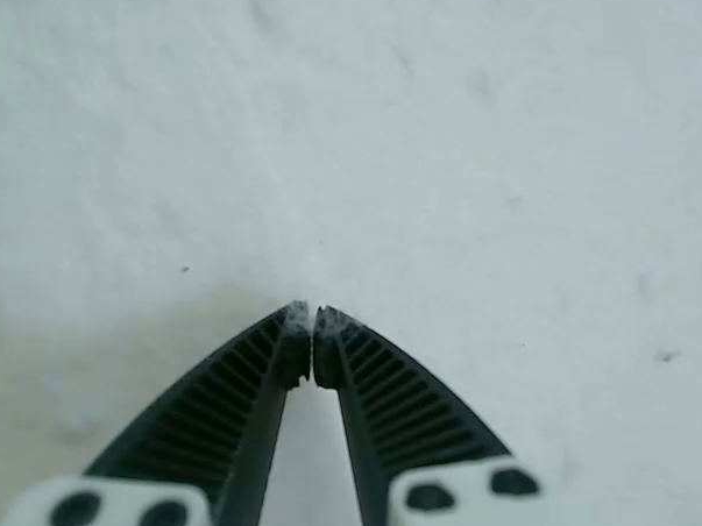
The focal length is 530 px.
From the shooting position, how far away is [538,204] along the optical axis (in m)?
0.175

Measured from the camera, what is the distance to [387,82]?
0.552ft

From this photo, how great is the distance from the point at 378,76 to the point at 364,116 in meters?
0.014

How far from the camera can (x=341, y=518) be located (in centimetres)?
16.0

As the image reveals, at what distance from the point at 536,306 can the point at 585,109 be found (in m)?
0.068

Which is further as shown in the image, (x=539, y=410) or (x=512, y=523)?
(x=539, y=410)

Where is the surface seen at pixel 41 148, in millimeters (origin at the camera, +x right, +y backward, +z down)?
(-90, -151, -33)

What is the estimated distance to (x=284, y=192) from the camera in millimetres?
162

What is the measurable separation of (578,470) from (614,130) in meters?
0.112

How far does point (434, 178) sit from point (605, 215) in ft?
0.195

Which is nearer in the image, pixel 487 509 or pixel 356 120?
pixel 487 509

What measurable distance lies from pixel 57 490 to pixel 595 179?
171 millimetres

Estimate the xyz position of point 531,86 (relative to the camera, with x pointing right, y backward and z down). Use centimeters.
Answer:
(5.9, -17.6, -5.8)

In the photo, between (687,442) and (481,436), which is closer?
(481,436)

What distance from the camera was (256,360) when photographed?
0.383ft

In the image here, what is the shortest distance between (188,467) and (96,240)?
0.091 metres

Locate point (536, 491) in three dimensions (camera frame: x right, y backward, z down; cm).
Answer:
(2.7, -7.9, 3.3)

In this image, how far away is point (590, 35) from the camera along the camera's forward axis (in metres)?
0.180

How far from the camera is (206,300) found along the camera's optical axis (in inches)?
6.17

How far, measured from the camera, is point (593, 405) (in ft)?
0.574

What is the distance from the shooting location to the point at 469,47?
0.568 ft
